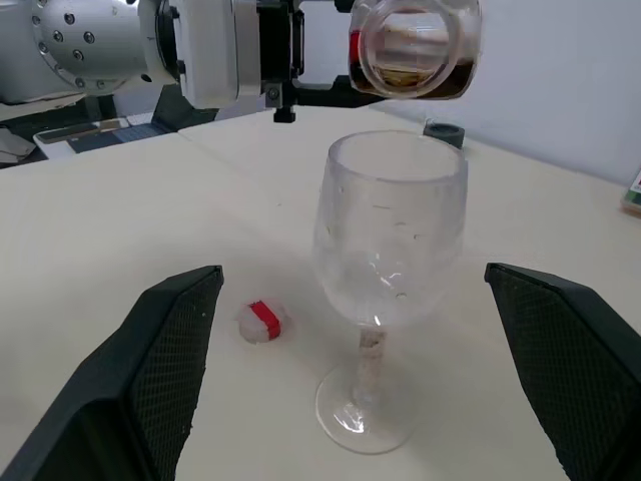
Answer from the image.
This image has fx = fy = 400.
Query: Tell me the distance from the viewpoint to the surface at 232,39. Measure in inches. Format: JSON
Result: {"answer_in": 6.7}
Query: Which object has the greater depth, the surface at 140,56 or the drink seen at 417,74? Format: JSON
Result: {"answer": "surface at 140,56"}
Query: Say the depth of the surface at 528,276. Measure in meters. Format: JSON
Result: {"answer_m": 0.088}
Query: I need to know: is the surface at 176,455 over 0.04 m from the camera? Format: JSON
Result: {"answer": true}
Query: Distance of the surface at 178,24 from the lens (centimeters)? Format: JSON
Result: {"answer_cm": 16.5}
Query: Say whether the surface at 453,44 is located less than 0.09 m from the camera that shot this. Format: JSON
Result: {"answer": false}
